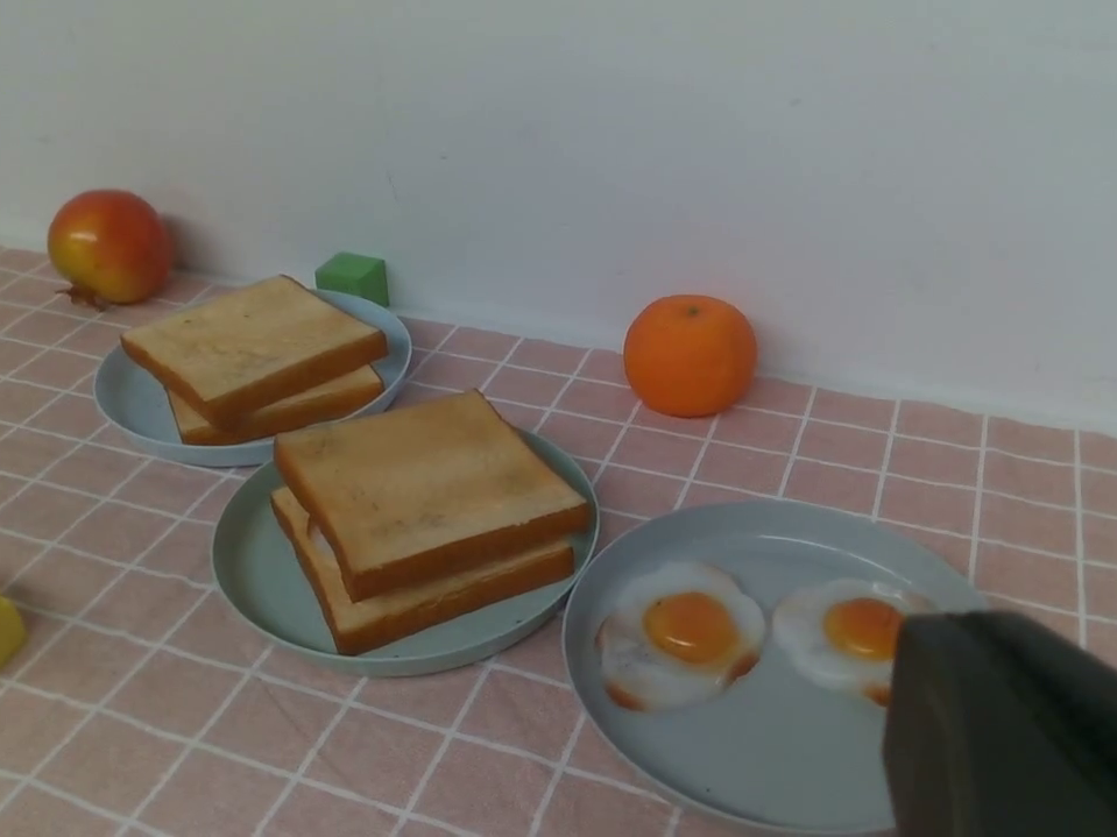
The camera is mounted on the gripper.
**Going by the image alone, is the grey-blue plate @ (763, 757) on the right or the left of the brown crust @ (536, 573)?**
right

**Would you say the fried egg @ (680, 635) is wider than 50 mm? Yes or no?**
yes

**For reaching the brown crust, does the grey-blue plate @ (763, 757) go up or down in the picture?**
up

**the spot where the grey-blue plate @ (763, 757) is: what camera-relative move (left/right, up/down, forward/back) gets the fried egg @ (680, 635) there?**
27 mm right, 39 mm down, 44 mm back

